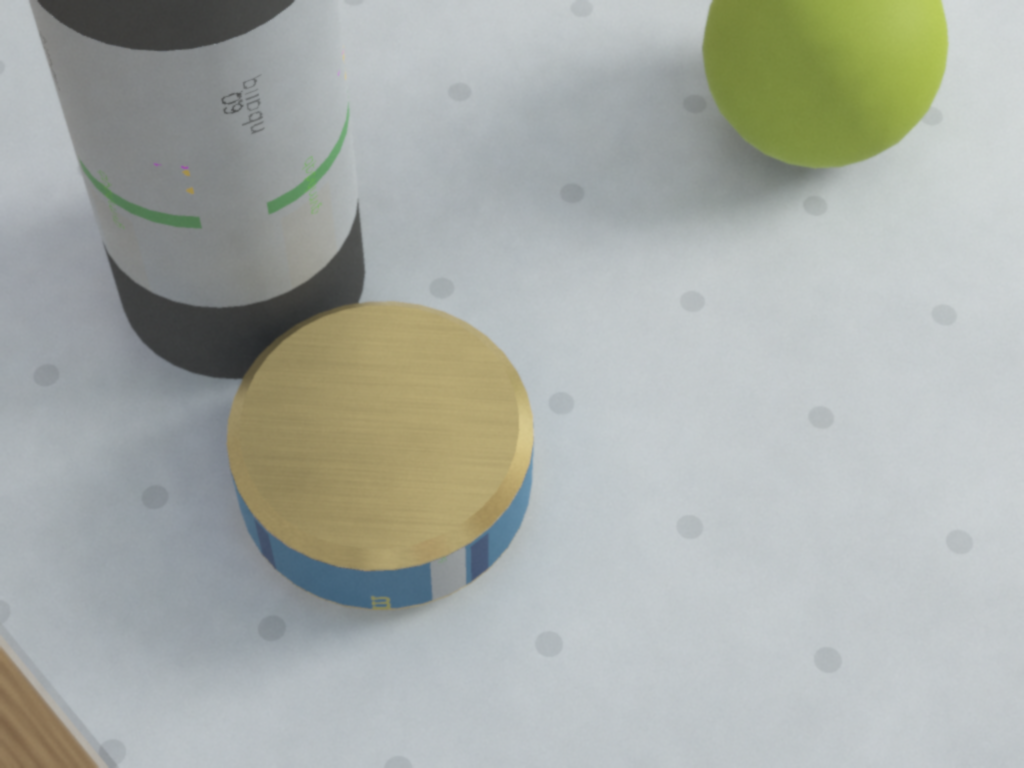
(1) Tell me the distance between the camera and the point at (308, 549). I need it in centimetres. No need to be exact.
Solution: roughly 51 centimetres
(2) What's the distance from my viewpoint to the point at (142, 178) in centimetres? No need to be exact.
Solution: roughly 49 centimetres
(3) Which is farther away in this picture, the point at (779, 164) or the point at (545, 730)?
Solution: the point at (779, 164)
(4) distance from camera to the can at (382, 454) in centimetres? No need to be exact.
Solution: roughly 53 centimetres
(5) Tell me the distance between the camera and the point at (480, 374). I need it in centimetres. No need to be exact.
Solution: roughly 54 centimetres
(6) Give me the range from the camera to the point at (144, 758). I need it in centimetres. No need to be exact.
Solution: roughly 52 centimetres
